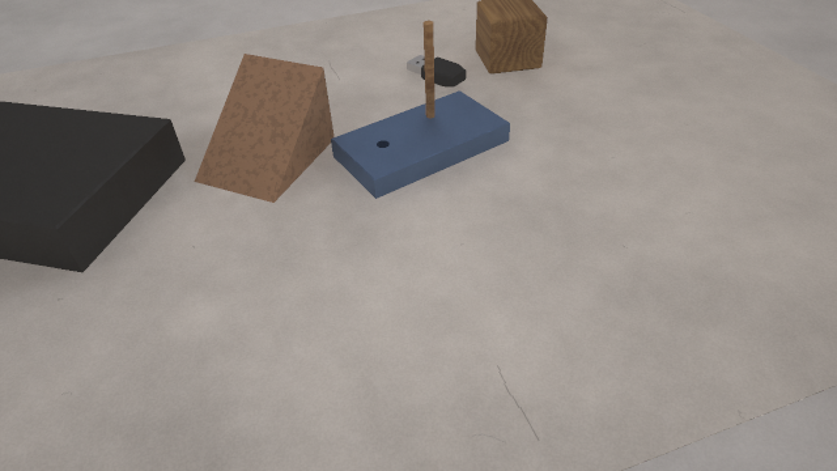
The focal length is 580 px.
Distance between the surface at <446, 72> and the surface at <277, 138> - 4.1 in
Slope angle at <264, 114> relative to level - 35°
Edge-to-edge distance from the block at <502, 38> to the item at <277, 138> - 3.9 in
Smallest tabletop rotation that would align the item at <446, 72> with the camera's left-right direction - 40°
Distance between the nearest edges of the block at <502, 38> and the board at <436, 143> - 1.5 in
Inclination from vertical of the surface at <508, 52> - 0°
